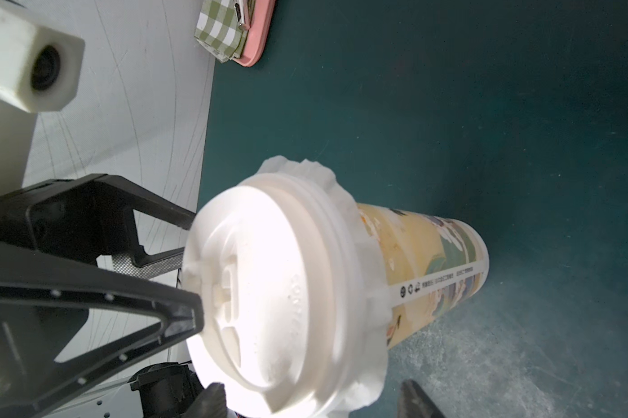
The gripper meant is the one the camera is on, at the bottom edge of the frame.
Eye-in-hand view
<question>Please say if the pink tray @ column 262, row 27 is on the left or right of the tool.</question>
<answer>left</answer>
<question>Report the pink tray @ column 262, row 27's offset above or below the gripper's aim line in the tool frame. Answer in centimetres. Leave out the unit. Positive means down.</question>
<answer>-13.7</answer>
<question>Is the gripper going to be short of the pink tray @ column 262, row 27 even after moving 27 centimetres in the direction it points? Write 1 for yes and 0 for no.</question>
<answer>1</answer>
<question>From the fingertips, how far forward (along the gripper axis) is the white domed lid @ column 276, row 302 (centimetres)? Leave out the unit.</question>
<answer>2.0</answer>
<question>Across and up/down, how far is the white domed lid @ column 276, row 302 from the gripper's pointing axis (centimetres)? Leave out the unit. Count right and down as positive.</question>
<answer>[-0.9, -2.1]</answer>
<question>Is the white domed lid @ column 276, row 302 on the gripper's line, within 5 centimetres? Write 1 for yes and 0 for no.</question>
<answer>1</answer>
